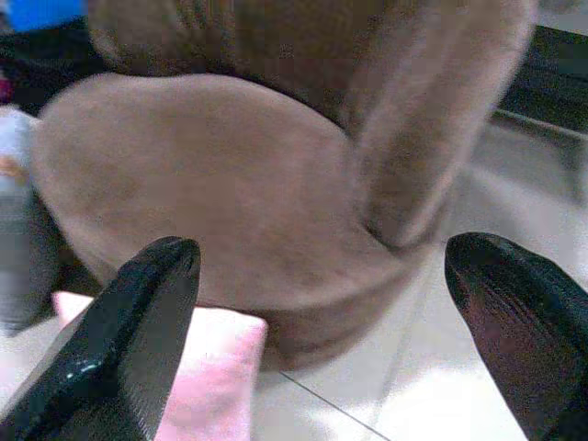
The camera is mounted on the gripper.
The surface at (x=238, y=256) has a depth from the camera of 0.515 m.
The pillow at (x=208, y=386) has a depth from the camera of 0.463 m.
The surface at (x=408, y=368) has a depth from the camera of 0.825 m.
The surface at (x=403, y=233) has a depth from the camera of 0.545 m.
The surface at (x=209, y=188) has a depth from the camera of 0.571 m.
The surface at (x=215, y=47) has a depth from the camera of 0.858 m.
